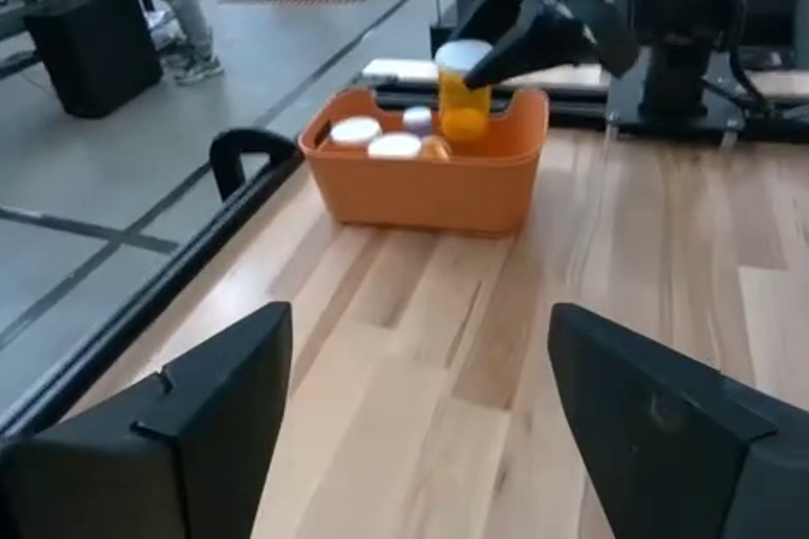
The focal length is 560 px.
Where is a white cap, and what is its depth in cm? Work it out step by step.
Position in the image: (398, 145)
Edges: (369, 145), (420, 145)
Size in the image = 420 − 369 = 51 px
Actual size ≈ 4.3 cm
Distance from the camera = focal length × actual size / size in the image = 560 × 4.3 / 51 = 47.2 cm
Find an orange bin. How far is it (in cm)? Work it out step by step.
Position in the image: (467, 193)
Edges: (308, 160), (537, 162)
Size in the image = √((537 − 308)² + (162 − 160)²) = 229 px
Actual size ≈ 18.0 cm
Distance from the camera = focal length × actual size / size in the image = 560 × 18.0 / 229 = 44.0 cm
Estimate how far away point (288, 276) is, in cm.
44.9
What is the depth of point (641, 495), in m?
0.076
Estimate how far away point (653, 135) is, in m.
0.559
